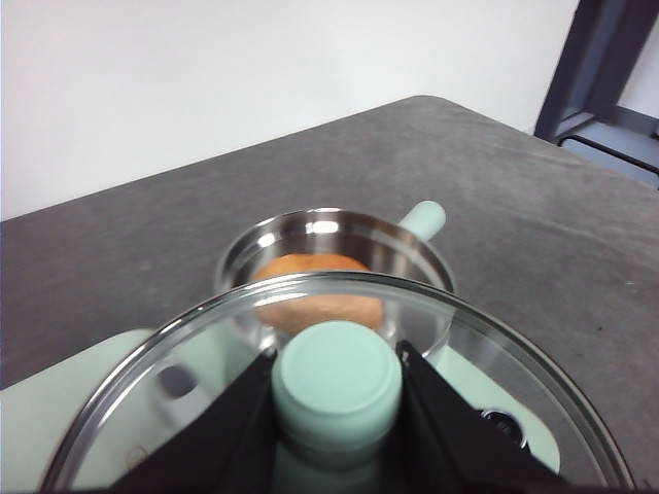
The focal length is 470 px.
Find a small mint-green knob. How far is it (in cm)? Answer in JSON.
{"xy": [337, 380], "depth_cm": 9.3}
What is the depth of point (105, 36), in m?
0.519
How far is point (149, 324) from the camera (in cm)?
43.9
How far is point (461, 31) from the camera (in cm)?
96.3
